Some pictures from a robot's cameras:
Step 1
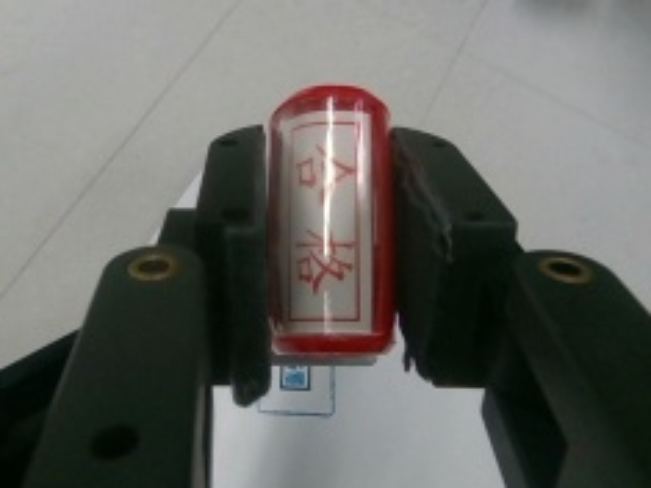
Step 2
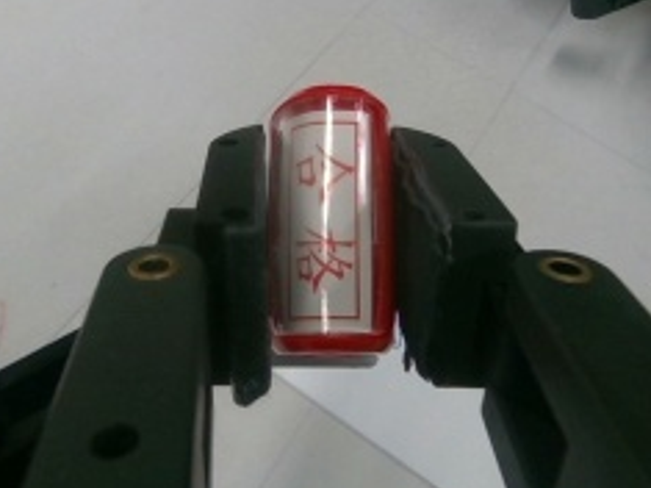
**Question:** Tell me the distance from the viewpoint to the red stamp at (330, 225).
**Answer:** About 10.4 centimeters

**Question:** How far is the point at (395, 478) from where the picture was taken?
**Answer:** About 21.7 centimeters

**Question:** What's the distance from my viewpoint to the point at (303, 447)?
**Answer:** About 21.5 centimeters

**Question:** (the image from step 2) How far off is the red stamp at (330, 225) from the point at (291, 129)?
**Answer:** About 1.9 centimeters

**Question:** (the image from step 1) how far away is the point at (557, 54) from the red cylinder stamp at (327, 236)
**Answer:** About 21.6 centimeters

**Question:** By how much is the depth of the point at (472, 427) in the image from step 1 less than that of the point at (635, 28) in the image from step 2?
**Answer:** 18.6 centimeters

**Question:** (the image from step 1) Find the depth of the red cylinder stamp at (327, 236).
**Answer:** About 10.3 centimeters

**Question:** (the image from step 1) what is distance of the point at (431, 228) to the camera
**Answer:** About 9.0 centimeters

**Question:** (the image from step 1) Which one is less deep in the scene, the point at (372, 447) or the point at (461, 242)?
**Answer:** The point at (461, 242)

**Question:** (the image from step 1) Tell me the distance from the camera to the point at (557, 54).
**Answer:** About 27.4 centimeters

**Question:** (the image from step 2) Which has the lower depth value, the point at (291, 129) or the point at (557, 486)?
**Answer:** The point at (557, 486)

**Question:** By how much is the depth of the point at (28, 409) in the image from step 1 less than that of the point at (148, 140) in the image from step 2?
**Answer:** 19.4 centimeters

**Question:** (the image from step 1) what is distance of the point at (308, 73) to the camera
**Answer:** About 24.1 centimeters

